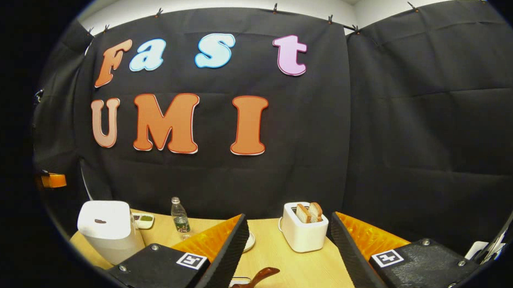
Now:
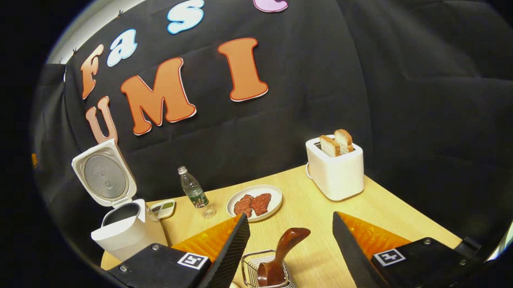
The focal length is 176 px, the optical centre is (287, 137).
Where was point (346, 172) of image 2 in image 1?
[311, 234]
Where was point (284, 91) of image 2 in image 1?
[277, 155]
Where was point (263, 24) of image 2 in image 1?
[278, 85]
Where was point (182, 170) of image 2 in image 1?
[175, 200]
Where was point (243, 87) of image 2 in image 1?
[243, 143]
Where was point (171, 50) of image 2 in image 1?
[192, 83]
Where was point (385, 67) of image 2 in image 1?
[370, 148]
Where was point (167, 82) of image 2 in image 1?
[179, 115]
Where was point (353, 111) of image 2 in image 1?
[330, 185]
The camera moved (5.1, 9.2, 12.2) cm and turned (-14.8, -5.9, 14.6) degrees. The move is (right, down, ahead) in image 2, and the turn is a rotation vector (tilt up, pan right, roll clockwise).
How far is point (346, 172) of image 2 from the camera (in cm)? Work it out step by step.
Same point in image 1: (311, 234)
Lens distortion: too large to triangulate
Estimated depth: about 43.1 cm
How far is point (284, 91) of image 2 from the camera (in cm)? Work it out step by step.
Same point in image 1: (277, 155)
Lens distortion: too large to triangulate
Estimated depth: about 72.2 cm
